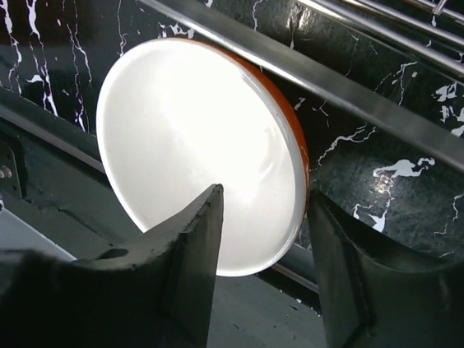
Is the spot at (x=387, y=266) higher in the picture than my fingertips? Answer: No.
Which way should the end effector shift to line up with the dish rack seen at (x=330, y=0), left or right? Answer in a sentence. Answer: From the hand's current position, the dish rack seen at (x=330, y=0) is to the right.
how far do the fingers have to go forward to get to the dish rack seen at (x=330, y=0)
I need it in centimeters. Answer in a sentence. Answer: Counting only the direction the gripper points, the dish rack seen at (x=330, y=0) is ahead of the jaw tips by 6.9 cm.
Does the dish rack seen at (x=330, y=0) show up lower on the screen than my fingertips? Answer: No.
